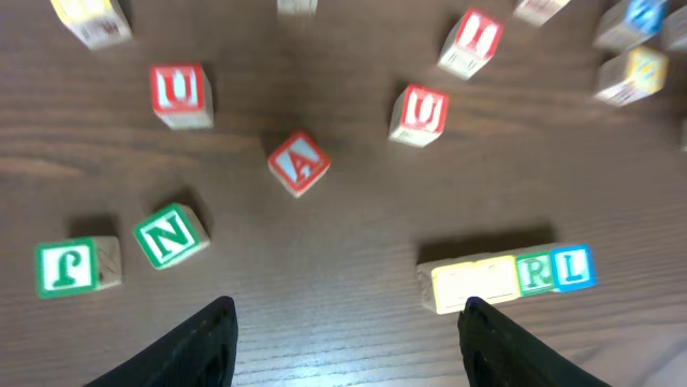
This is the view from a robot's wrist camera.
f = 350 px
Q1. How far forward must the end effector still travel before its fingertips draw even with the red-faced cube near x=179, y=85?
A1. 15.1 cm

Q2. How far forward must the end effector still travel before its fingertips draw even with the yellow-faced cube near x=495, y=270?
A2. 11.9 cm

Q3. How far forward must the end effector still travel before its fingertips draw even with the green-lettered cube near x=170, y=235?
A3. 10.2 cm

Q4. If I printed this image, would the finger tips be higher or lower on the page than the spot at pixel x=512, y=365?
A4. higher

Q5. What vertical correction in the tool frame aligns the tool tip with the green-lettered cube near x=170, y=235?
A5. down 4.0 cm

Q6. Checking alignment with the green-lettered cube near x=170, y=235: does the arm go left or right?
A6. left

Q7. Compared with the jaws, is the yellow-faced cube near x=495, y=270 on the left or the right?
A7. right

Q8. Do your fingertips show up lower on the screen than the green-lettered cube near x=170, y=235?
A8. yes

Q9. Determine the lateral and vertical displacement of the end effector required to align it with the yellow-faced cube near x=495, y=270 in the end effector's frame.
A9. right 10.3 cm, then down 7.9 cm

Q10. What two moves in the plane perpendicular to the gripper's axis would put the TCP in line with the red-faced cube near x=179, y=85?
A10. left 10.2 cm, then up 3.8 cm

